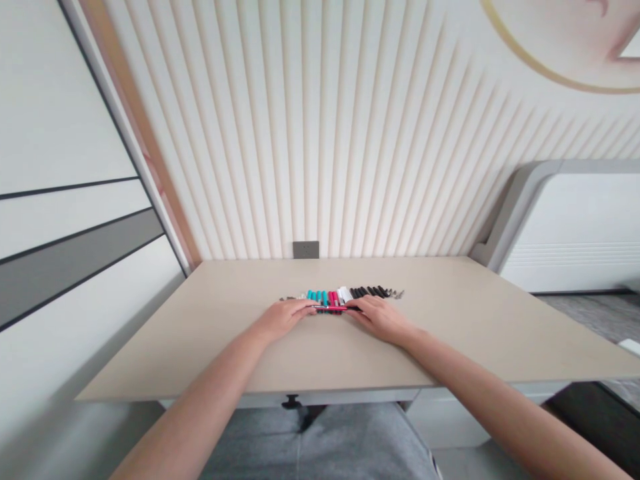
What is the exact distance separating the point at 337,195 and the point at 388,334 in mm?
460

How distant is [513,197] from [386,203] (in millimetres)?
363

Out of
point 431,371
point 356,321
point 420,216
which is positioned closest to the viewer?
point 431,371

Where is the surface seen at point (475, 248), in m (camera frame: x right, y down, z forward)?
(0.555, 0.037, 0.784)

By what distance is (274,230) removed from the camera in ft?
2.172

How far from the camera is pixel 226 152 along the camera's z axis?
1.665 feet

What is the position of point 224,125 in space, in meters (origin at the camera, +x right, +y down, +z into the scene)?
(-0.221, -0.353, 0.472)

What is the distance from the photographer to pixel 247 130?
0.482 meters

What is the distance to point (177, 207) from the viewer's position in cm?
58.6

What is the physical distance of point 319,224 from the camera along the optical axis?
66.4cm

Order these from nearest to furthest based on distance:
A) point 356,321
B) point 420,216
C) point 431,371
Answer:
point 431,371 < point 356,321 < point 420,216

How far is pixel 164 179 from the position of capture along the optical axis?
532 millimetres

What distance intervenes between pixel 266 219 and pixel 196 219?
208 mm

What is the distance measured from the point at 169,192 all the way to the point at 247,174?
226 mm

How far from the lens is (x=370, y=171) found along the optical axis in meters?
0.578

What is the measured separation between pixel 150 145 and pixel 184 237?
1.108 feet

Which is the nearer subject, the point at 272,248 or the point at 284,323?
the point at 284,323

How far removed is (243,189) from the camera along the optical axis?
0.570 meters

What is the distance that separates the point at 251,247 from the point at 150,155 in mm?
414

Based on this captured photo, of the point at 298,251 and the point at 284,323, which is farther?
the point at 298,251

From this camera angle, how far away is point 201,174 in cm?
53.3

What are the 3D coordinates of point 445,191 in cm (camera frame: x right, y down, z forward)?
(37.3, -19.2, 64.3)

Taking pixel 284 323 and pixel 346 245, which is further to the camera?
pixel 346 245
